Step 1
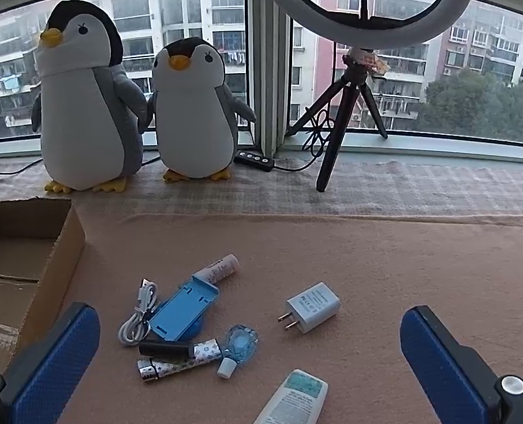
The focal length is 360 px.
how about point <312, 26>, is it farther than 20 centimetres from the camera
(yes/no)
yes
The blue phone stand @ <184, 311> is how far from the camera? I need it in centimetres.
34.5 centimetres
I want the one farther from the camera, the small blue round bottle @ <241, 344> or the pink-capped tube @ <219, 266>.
the pink-capped tube
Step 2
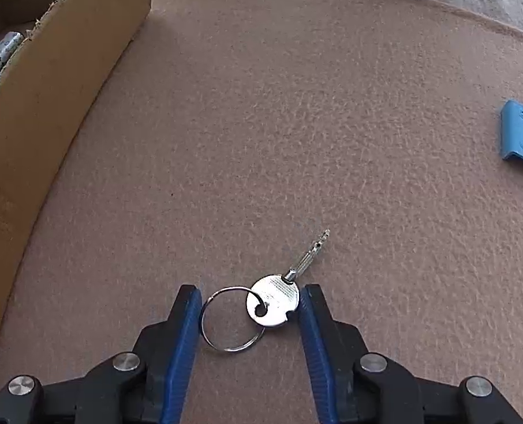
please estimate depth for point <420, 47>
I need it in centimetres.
17.6 centimetres
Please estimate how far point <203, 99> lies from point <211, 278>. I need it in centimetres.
8.9 centimetres
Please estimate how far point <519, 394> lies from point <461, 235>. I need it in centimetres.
7.5 centimetres
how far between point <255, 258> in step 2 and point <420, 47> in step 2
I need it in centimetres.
15.2 centimetres
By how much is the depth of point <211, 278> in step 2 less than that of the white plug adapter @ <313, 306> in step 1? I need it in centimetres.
21.4 centimetres
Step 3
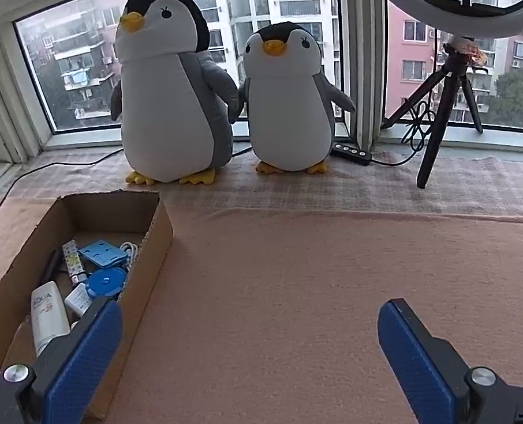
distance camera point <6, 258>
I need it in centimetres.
44.7 centimetres
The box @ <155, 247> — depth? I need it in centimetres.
38.5 centimetres
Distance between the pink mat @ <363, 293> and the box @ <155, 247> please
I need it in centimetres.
23.0 centimetres
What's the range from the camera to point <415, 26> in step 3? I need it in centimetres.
45.9 centimetres
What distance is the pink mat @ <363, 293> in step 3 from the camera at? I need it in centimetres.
35.2 centimetres
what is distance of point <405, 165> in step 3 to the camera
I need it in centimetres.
51.5 centimetres
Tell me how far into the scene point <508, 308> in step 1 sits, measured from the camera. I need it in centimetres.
35.2 centimetres
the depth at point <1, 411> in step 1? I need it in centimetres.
5.4 centimetres
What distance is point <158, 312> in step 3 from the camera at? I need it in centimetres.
36.2 centimetres
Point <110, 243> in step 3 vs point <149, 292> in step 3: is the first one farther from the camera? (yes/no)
yes
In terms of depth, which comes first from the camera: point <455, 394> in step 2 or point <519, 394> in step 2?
point <455, 394> in step 2
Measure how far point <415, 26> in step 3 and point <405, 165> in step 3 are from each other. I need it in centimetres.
22.2 centimetres
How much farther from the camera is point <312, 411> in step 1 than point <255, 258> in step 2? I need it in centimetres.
12.9 centimetres
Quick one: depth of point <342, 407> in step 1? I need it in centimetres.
28.5 centimetres
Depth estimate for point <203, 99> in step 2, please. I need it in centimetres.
16.9 centimetres
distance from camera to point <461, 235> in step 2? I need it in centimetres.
13.3 centimetres
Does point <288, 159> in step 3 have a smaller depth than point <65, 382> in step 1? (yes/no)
no
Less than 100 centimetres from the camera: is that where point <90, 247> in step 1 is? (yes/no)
yes
